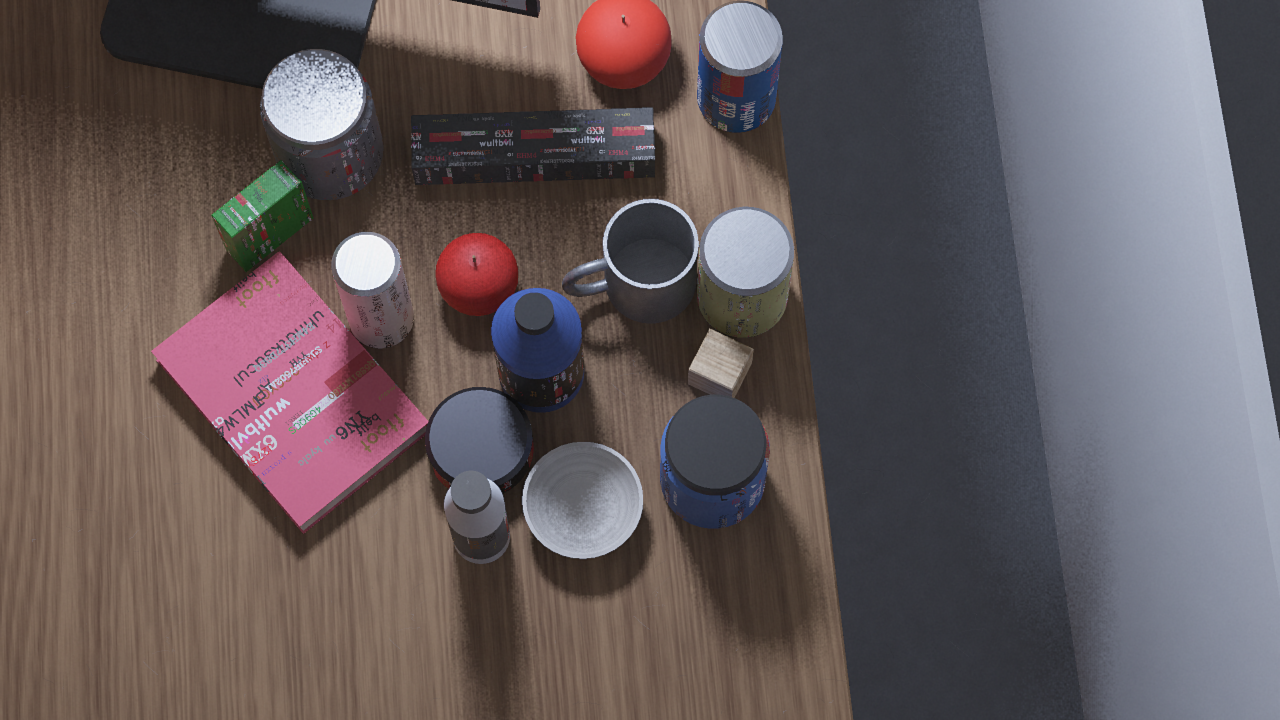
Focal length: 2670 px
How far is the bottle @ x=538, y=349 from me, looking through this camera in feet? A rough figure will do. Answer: Approx. 7 feet.
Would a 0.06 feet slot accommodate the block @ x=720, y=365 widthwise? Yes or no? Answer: No.
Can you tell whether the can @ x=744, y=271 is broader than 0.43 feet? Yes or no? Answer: No.
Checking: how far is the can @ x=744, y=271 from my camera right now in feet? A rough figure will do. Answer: Approx. 7 feet.
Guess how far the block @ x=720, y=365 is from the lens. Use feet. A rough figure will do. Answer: Approx. 7 feet.
